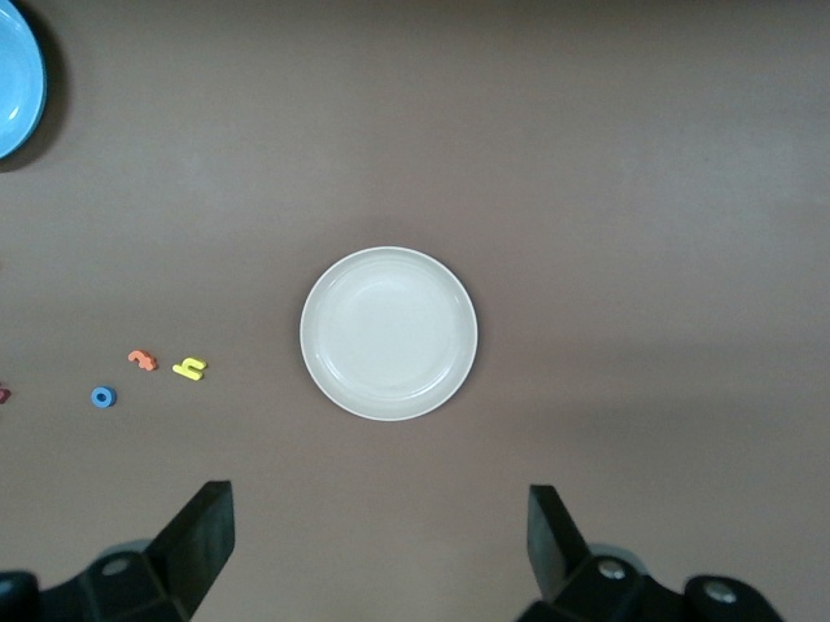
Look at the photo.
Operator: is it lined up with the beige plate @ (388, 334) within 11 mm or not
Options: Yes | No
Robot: No
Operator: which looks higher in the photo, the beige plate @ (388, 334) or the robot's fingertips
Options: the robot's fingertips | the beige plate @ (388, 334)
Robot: the beige plate @ (388, 334)
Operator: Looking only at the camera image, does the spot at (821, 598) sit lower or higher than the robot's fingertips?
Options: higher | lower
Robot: lower
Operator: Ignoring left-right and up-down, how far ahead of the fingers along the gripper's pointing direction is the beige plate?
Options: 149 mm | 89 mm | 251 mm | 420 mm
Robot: 420 mm
